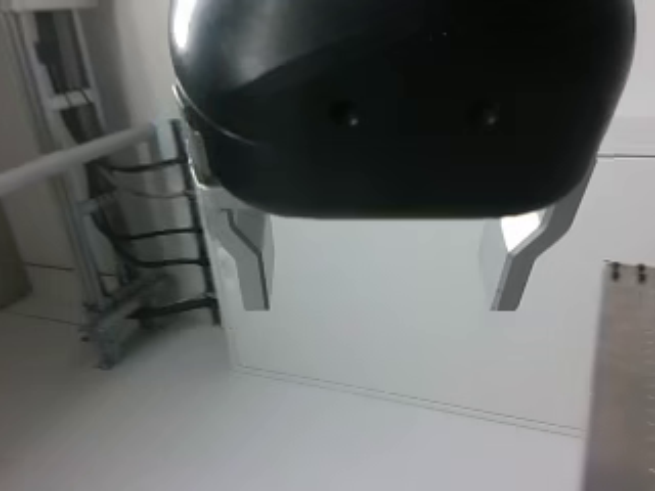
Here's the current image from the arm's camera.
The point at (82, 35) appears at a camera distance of 1.80 m.
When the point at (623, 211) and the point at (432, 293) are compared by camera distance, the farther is the point at (432, 293).
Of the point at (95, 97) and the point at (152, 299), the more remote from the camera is the point at (152, 299).
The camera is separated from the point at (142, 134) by 1.90 m.
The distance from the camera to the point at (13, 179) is 1.57 m.
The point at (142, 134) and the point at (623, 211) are 1.35 m apart.
